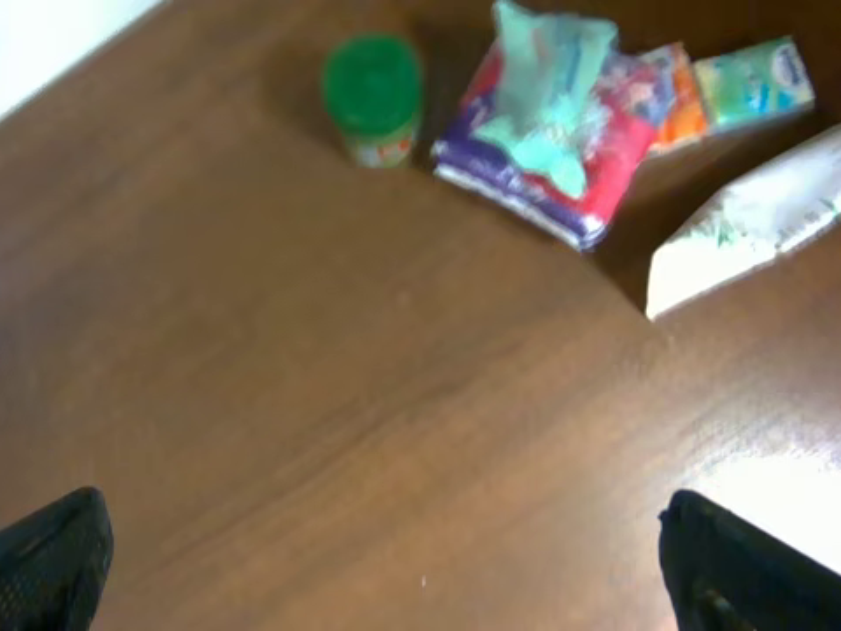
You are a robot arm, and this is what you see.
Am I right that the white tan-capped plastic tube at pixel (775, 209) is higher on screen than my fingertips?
Yes

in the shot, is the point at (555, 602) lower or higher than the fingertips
Lower

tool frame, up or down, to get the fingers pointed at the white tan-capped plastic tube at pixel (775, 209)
Down

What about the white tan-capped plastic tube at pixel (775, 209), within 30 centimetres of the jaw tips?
No

